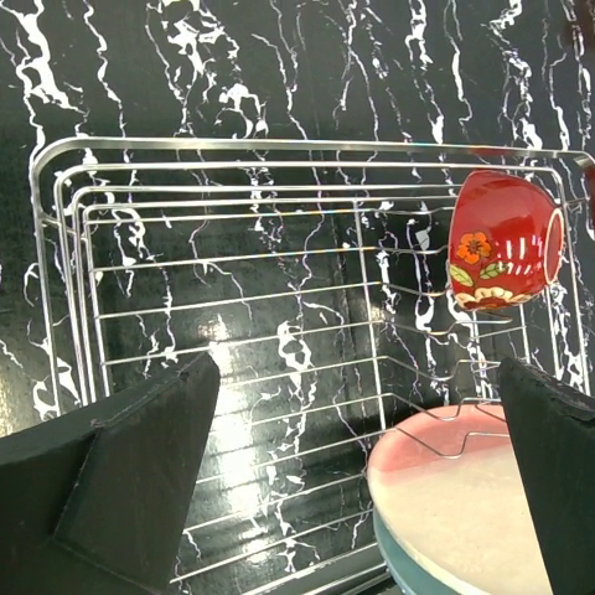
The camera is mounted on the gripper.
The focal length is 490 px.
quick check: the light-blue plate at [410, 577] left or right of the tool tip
Right, that's it.
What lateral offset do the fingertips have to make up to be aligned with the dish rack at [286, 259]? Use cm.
6 cm to the left or so.
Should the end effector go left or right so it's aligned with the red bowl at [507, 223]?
Right, that's it.
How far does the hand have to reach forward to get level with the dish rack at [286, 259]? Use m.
0.20 m in the pointing direction.
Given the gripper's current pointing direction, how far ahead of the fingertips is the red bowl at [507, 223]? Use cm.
Around 19 cm forward.
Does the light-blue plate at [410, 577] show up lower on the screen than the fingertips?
Yes.
